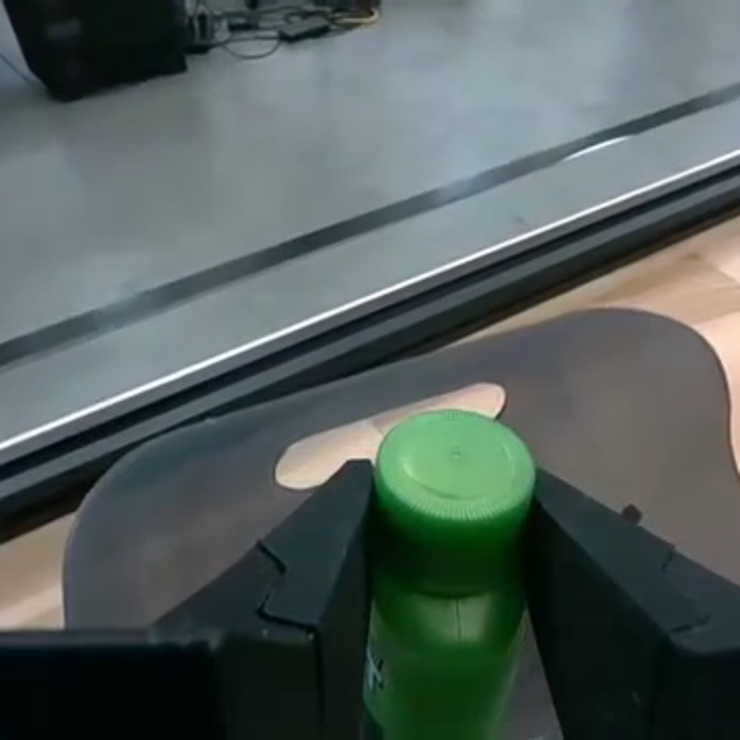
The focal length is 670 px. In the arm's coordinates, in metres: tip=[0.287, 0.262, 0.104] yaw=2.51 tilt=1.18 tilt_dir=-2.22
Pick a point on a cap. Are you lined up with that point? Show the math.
Cap: pixel (453, 477)
Spot straight below the gripper: (445, 492)
Gap right in the picture ≈ -0.001 m
Gap up in the picture ≈ -0.009 m (as if seen from straight overhead; perspective puts the point's pixel above the landing spot)
Picture right, in the arm's axes = (cos(yaw), sin(yaw)) = (cos(2.51), sin(2.51)) = (-0.807, 0.590)
Picture up, in the arm's axes = (-sin(yaw), cos(yaw)) = (-0.590, -0.807)
Move = gap right × picture right + gap up × picture up = -0.001 × (-0.807, 0.590) + (-0.009) × (-0.590, -0.807) = (0.006, 0.007) m
New position = tip + move = (0.287, 0.262) + (0.006, 0.007) = (0.293, 0.269) m
Distance to move = √(0.006² + 0.007²) = 0.009 m
Lined up (within 0.02 m)? 0.009 < 0.02, so yes
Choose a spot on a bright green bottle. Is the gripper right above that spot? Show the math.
Bright green bottle: pixel (449, 615)
Spot straight below the gripper: (445, 492)
Gap right in the picture ≈ -0.001 m
Gap up in the picture ≈ -0.021 m
Picture right, in the arm's axes = (cos(yaw), sin(yaw)) = (cos(2.51), sin(2.51)) = (-0.807, 0.590)
Picture up, in the arm's axes = (-sin(yaw), cos(yaw)) = (-0.590, -0.807)
Move = gap right × picture right + gap up × picture up = -0.001 × (-0.807, 0.590) + (-0.021) × (-0.590, -0.807) = (0.013, 0.016) m
New position = tip + move = (0.287, 0.262) + (0.013, 0.016) = (0.300, 0.278) m
Distance to move = √(0.013² + 0.016²) = 0.021 m
Lined up (within 0.02 m)? 0.021 ≥ 0.02, so no
